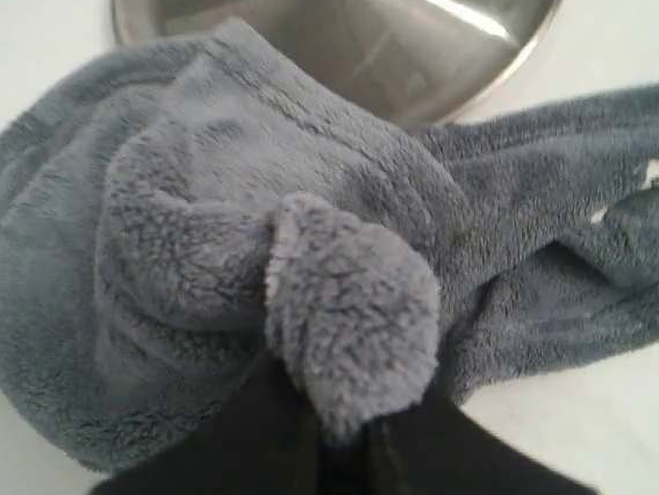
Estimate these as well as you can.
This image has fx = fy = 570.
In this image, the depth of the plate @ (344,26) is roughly 0.312 meters.
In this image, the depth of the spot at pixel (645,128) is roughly 0.250 meters.
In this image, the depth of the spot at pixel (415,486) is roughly 0.057 meters.
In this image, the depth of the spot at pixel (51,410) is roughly 0.195 meters.
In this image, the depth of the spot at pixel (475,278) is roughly 0.247 meters.
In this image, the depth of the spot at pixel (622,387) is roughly 0.253 meters.
